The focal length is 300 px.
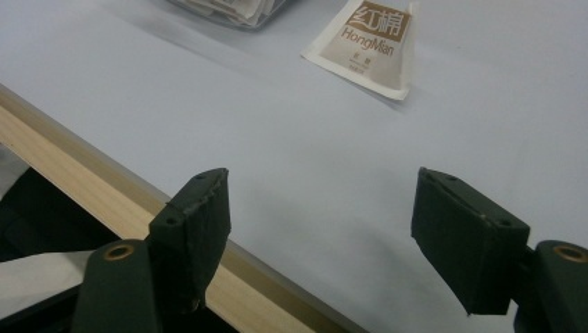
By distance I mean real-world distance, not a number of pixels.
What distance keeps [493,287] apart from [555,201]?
9.3 cm

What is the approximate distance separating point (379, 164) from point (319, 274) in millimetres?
58

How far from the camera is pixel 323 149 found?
14.5cm

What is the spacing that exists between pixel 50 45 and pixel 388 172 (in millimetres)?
218

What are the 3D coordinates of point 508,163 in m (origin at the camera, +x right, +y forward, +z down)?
(0.101, 0.141, -0.002)

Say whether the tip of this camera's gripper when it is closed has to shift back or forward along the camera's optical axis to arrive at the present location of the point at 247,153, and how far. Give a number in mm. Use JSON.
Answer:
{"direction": "forward", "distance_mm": 31}

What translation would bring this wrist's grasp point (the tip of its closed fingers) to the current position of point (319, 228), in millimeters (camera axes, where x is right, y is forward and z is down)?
(2, 11, 19)

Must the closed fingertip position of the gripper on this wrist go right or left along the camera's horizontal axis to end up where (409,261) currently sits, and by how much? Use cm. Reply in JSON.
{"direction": "right", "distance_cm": 3.6}

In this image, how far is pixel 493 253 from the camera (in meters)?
0.066

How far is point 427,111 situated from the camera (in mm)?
158

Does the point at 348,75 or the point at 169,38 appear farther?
the point at 169,38

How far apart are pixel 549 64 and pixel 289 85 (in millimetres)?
159

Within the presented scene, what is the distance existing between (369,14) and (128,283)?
169 millimetres

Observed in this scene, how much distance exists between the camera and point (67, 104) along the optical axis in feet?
0.525

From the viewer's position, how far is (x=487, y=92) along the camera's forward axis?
167 millimetres

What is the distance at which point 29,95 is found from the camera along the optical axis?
0.539 feet

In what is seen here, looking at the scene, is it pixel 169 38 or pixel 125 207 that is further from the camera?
pixel 169 38

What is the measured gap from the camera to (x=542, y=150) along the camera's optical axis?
0.146 metres

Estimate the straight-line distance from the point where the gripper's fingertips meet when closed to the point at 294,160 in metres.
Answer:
0.031

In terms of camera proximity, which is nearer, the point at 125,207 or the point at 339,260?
the point at 339,260

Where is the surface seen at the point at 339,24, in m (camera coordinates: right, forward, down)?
(0.027, 0.181, -0.086)

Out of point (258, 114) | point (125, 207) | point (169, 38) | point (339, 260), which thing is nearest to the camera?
point (339, 260)

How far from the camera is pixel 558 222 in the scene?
12.5 cm

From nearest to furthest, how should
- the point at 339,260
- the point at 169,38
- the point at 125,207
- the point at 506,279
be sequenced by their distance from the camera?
the point at 506,279
the point at 339,260
the point at 125,207
the point at 169,38

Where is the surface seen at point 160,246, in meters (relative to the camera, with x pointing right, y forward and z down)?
(-0.029, 0.065, 0.017)

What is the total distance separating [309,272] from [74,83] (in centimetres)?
16.6

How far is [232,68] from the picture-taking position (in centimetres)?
17.6
